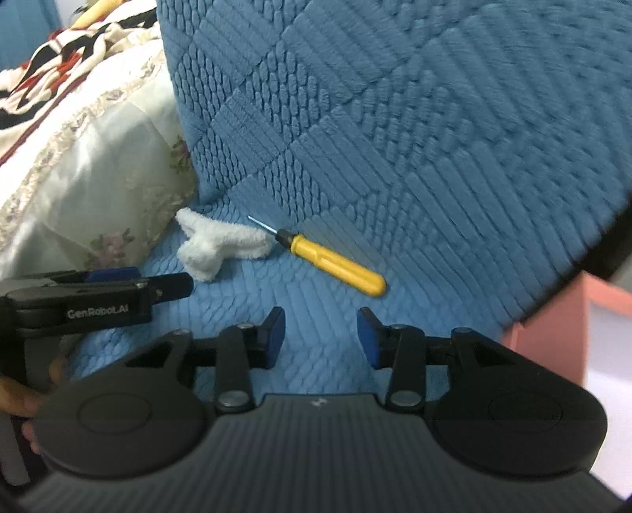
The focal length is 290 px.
Operator: In terms of depth, which comes first from the camera: the pink box located at (553, 336) or the white cloth located at (213, 246)? Tell me briefly.
Robot: The pink box is the nearer one.
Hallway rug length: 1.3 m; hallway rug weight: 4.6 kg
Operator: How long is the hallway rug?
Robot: 1.3 m
Operator: Measure how far the blue sofa backrest located at (395, 118) and the pink box located at (553, 336) are from each other. Tell me briefly.
Robot: My estimate is 16.7 centimeters.
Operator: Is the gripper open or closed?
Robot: It's open
Operator: What is the depth value of the blue sofa backrest located at (395, 118)? Tell me briefly.
Robot: Looks like 16.7 centimeters.
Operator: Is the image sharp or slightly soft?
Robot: Slightly soft
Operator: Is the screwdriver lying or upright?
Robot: Lying
